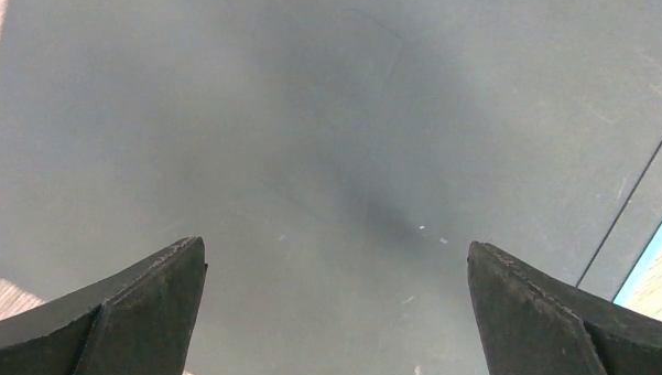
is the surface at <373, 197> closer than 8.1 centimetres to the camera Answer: No
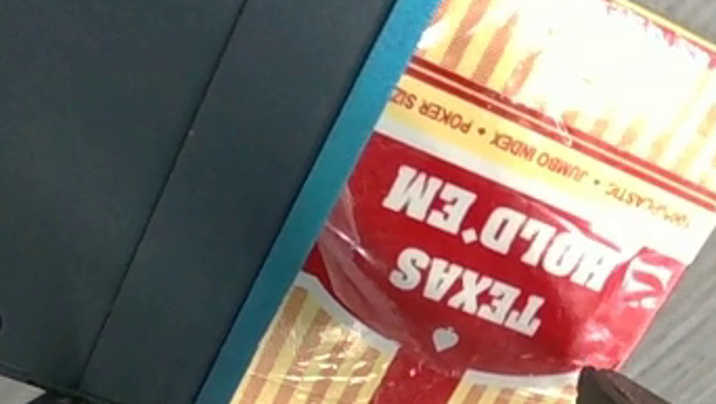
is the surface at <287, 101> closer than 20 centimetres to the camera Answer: Yes
